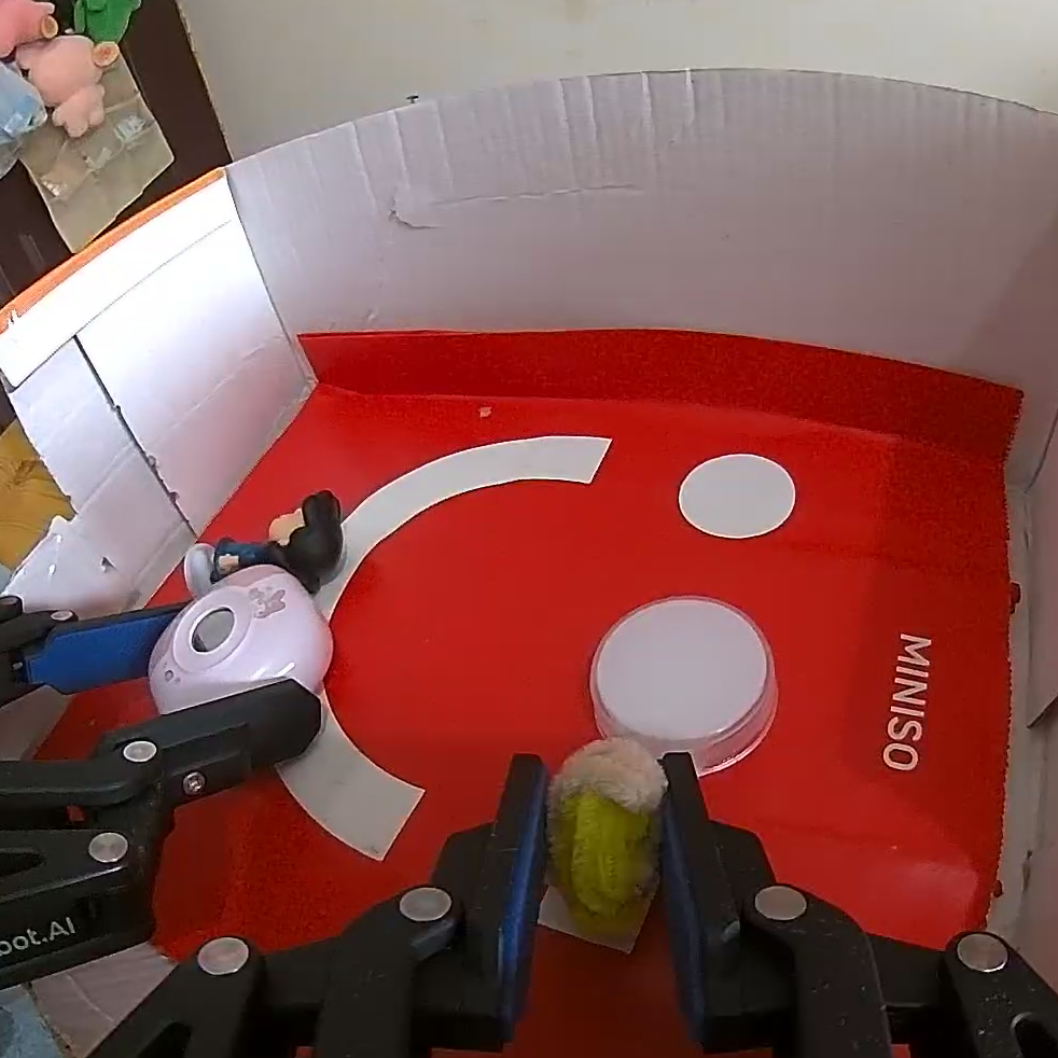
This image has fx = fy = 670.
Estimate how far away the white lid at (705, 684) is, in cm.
14.0
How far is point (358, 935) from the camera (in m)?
0.069
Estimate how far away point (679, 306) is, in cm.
17.7
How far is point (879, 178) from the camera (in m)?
0.125
